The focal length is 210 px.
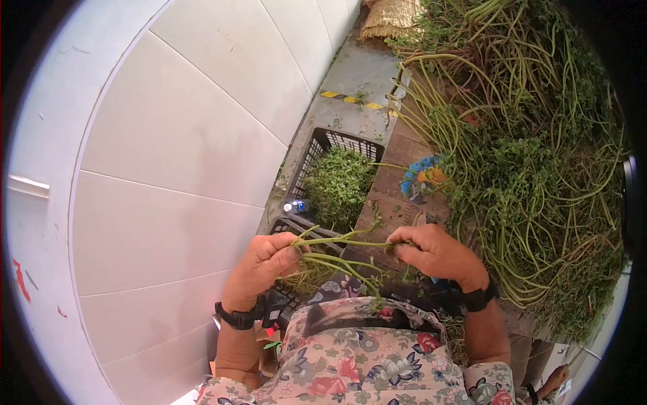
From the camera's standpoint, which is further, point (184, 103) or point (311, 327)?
point (184, 103)

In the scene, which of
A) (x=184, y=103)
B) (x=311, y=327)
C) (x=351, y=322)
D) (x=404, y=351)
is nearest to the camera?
(x=404, y=351)

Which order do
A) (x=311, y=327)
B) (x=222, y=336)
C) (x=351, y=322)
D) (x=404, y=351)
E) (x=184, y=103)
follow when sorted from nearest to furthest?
(x=404, y=351) < (x=222, y=336) < (x=351, y=322) < (x=311, y=327) < (x=184, y=103)

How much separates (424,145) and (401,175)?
8.2cm

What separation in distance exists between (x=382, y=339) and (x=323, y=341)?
0.271ft

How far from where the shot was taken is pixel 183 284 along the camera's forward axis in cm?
79.8

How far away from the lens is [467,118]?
337mm

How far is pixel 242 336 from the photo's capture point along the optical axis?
9.80 inches

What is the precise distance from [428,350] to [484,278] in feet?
0.410

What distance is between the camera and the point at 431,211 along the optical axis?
349 millimetres

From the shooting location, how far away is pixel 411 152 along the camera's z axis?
1.197 feet

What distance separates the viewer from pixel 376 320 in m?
0.298

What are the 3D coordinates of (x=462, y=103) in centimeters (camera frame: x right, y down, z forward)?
(32.0, -24.2, 34.7)

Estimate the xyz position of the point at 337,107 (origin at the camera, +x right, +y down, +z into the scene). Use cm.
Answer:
(9.4, -62.0, 116.5)

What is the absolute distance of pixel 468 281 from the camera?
0.201 meters

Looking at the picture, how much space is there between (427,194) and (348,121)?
3.099ft

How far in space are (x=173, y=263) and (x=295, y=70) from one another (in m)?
1.098

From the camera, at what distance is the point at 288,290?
114.7 centimetres

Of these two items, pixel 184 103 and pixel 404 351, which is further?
pixel 184 103

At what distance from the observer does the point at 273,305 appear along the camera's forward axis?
0.273 meters

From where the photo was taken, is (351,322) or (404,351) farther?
(351,322)

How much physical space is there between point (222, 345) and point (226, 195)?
2.333 ft

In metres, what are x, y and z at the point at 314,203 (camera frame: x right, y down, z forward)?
(-0.041, -0.029, 1.005)
